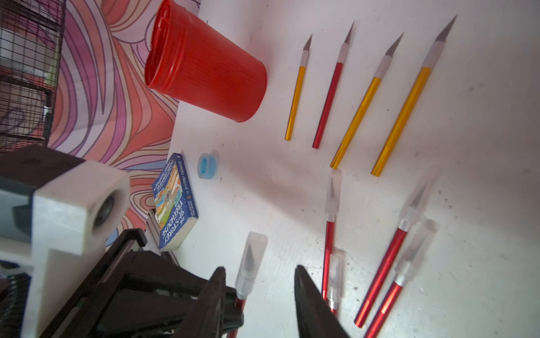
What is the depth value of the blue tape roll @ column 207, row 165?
38.8 centimetres

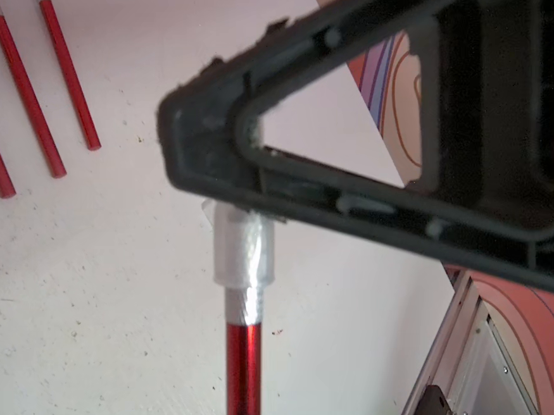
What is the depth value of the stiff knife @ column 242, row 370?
9.3 centimetres

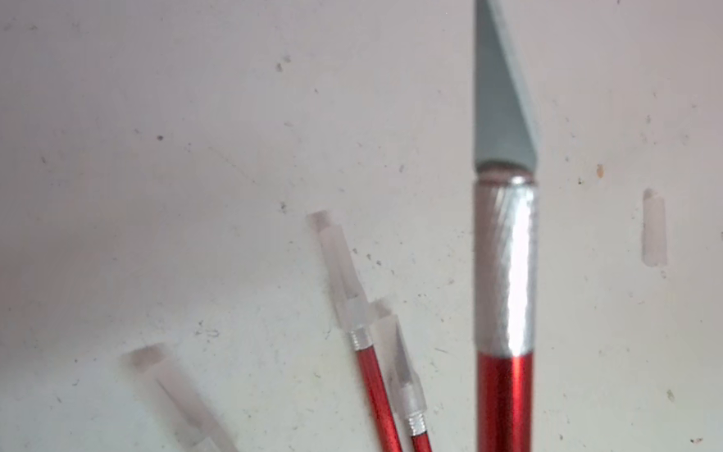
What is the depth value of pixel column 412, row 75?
26.7 centimetres

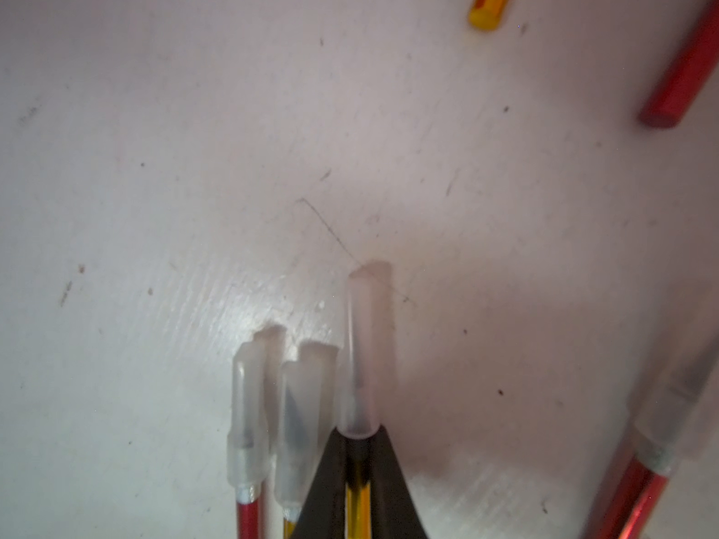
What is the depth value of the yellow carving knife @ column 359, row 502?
8.9 centimetres

